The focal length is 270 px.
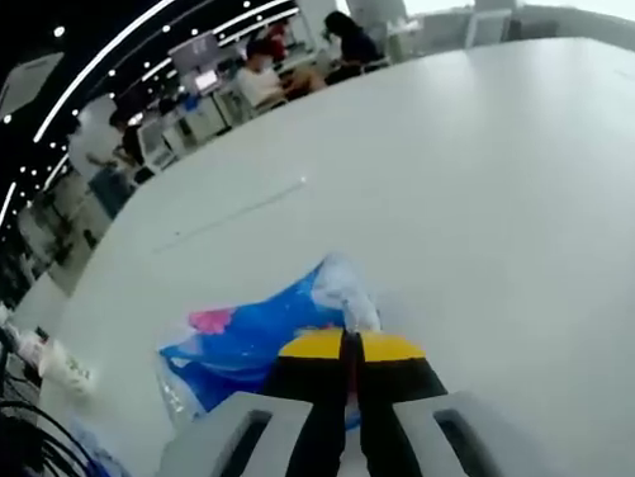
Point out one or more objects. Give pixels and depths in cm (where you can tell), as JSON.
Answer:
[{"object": "blue plastic packet", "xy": [256, 339]}, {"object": "white table", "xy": [508, 193], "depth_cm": 20.3}]

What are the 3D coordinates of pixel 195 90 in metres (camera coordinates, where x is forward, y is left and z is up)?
(2.598, 1.497, 1.677)

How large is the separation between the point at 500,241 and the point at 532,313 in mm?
68

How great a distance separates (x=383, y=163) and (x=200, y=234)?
0.284 m

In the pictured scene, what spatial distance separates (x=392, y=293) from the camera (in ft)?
0.624

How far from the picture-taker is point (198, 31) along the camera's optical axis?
3757mm

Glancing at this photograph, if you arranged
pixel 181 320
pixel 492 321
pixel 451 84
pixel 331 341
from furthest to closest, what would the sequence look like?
pixel 451 84 → pixel 181 320 → pixel 492 321 → pixel 331 341

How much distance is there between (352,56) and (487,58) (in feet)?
5.664

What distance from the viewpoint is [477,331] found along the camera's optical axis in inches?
5.55

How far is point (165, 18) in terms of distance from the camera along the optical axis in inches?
117.13

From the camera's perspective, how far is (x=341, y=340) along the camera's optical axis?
0.328 ft

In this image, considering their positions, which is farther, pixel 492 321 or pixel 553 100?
pixel 553 100

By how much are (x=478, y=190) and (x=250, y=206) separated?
29.8cm

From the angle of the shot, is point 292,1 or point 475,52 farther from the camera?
point 292,1

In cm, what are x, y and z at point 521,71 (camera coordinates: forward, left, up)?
(40.4, -47.3, 38.8)

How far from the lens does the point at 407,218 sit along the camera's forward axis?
0.779 feet

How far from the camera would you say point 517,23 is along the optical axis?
95.8 cm

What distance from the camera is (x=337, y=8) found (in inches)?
153.25
